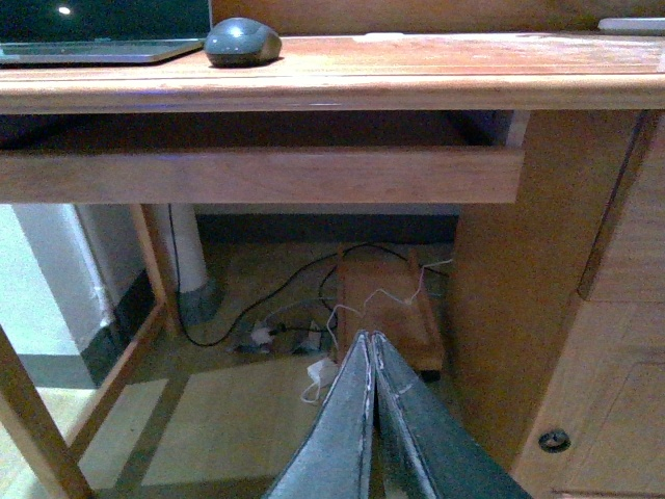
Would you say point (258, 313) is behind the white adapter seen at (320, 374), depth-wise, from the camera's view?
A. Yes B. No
A
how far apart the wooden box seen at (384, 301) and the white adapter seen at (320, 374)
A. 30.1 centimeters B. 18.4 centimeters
A
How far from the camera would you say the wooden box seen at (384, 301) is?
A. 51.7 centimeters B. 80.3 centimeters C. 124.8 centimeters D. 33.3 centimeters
C
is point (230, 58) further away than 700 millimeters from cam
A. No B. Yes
A
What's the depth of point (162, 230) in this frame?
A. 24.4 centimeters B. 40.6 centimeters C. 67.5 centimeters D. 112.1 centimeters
D
